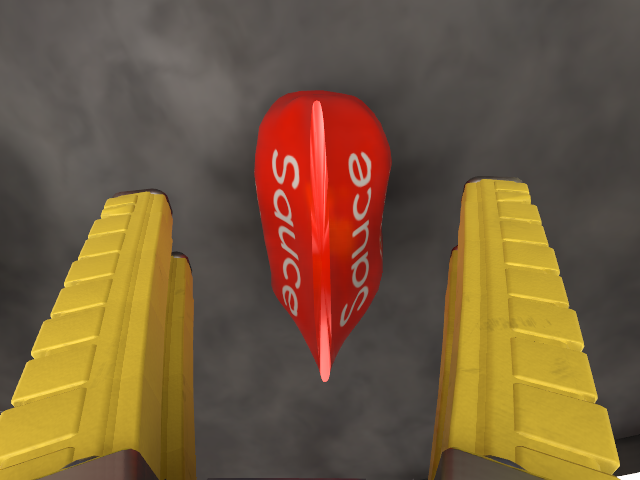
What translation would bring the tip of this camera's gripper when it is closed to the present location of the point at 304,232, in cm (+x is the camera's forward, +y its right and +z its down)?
(-2.9, -0.3, 0.1)

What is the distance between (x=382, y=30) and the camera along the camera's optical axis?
0.16 metres

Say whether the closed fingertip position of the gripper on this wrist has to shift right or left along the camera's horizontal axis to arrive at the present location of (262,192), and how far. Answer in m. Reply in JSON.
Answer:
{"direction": "left", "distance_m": 0.021}

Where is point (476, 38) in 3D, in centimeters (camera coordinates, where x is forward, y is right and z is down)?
(15.6, 6.7, -8.6)

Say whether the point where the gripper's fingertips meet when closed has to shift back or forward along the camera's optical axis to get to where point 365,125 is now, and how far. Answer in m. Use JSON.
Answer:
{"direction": "back", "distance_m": 0.019}

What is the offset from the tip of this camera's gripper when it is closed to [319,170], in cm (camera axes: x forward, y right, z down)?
(-4.1, 0.2, -1.7)

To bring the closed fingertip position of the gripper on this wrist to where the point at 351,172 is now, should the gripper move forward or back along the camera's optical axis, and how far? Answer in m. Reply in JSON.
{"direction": "back", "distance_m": 0.028}

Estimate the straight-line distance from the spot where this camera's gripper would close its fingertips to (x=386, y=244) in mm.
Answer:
62

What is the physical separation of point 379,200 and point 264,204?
0.148 ft

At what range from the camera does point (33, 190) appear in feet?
0.62

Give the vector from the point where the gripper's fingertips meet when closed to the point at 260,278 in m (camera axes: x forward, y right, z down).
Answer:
(0.060, -0.032, 0.025)

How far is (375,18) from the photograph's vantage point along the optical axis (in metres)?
0.15

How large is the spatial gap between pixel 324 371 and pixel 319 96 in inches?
3.75

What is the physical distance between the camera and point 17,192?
190mm

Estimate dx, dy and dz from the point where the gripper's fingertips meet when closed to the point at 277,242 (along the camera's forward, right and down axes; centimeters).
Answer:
(-0.3, -1.5, 0.4)

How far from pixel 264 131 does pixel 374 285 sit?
0.07 meters

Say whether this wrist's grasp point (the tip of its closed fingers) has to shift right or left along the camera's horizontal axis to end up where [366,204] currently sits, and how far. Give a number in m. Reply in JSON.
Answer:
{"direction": "right", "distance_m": 0.018}

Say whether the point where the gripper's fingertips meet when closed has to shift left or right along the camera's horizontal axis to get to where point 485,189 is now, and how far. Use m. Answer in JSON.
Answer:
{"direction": "right", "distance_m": 0.057}

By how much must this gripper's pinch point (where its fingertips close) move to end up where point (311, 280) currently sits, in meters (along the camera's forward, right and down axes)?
(-0.026, -0.001, 0.016)

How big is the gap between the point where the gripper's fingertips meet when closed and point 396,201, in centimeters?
5.9
